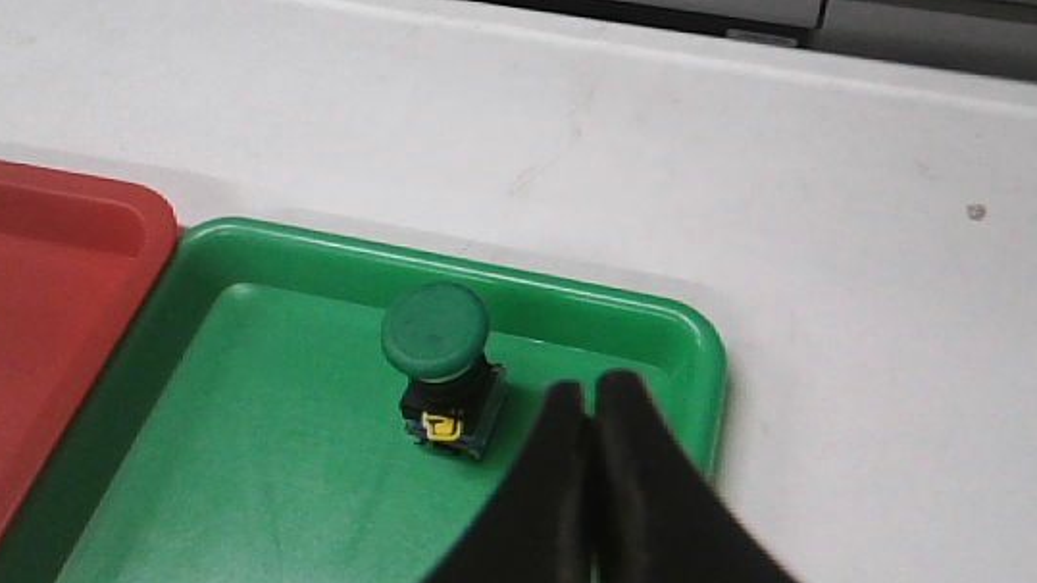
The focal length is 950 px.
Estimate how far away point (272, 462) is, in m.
0.388
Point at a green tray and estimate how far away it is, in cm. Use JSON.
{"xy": [272, 512], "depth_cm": 37.5}
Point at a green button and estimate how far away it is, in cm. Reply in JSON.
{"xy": [433, 333], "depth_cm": 33.4}
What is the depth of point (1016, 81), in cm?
50.6
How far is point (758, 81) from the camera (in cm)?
51.1
